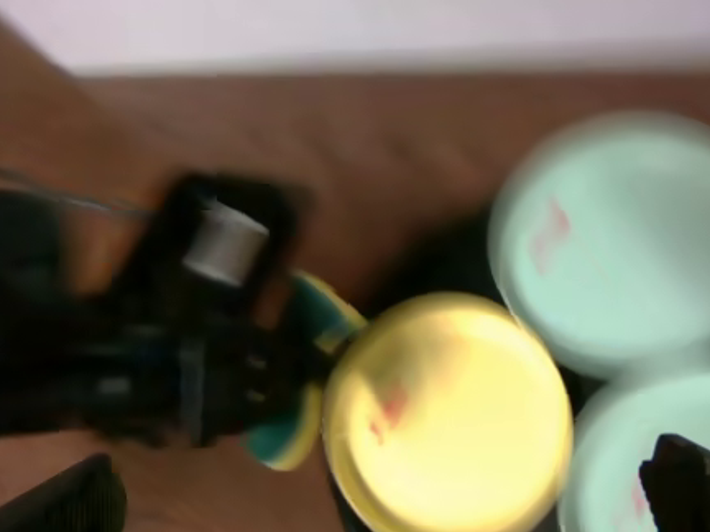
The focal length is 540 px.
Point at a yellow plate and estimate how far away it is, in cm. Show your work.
Location: (446, 409)
Edges: (360, 517), (538, 339)
Span in the image = sqrt((538 - 360)^2 + (517 - 339)^2) = 252 px
Physical span: about 18.3 cm
Depth = focal length * physical span / span in the image = 540 * 18.3 / 252 = 39.2 cm
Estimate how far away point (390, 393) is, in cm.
42.8
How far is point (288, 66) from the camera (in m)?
0.653
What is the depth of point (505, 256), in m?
0.416
